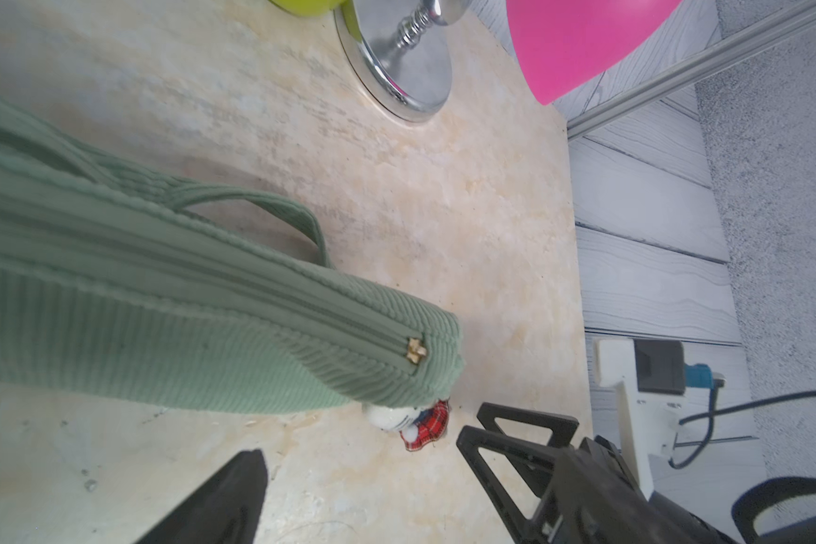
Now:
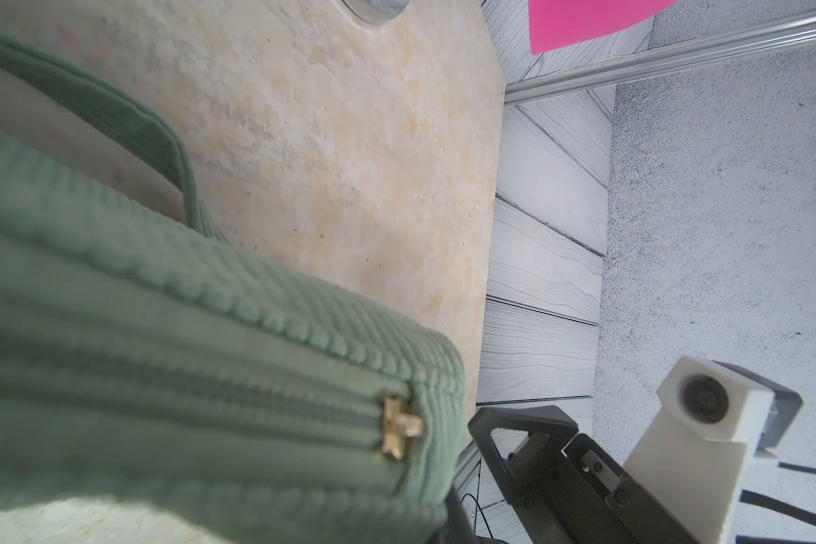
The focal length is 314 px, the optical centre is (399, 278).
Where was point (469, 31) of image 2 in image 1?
[512, 91]
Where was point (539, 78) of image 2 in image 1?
[601, 105]
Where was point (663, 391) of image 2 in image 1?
moved
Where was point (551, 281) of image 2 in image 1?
[664, 301]
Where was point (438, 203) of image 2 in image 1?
[506, 242]
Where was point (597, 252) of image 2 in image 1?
[717, 260]
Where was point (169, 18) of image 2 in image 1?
[291, 168]
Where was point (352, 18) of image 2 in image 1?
[403, 124]
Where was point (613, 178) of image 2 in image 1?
[716, 175]
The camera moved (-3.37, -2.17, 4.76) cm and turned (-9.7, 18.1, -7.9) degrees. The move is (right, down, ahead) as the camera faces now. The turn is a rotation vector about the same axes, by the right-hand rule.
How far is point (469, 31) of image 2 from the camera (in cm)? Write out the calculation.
Same point in image 1: (512, 91)
Lens distortion: small, but non-square pixels can throw off triangulation
Estimated depth ~ 47.3 cm
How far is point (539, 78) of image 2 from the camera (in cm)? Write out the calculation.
Same point in image 1: (601, 105)
Lens distortion: small, but non-square pixels can throw off triangulation
Estimated depth ~ 63.2 cm
